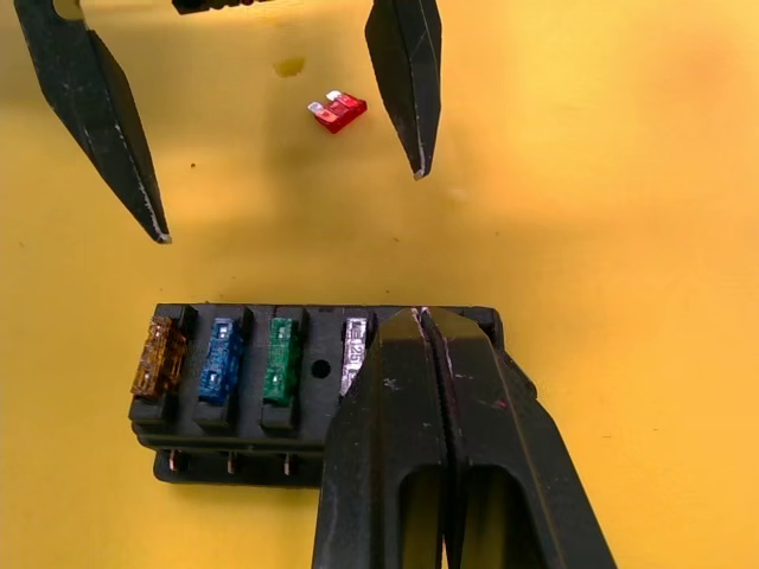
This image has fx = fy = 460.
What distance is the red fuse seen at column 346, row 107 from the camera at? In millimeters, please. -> 181 millimeters
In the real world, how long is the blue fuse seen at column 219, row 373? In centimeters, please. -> 2.0 centimeters
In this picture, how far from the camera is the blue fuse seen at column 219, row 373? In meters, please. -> 0.108 meters
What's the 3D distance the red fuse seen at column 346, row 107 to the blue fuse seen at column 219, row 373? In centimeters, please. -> 11.9 centimeters
